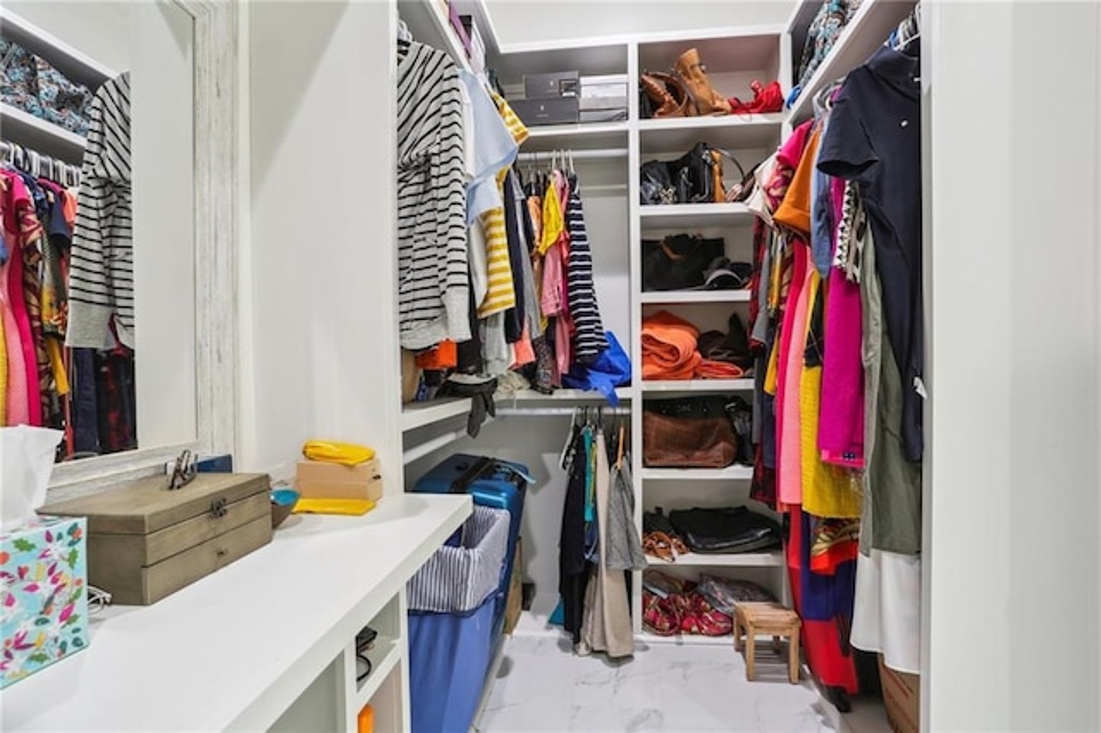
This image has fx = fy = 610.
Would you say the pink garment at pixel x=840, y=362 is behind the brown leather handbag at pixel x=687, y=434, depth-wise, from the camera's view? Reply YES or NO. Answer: NO
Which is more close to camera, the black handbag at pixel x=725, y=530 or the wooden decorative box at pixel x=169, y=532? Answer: wooden decorative box
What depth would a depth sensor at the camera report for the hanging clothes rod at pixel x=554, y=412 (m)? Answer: 2.44
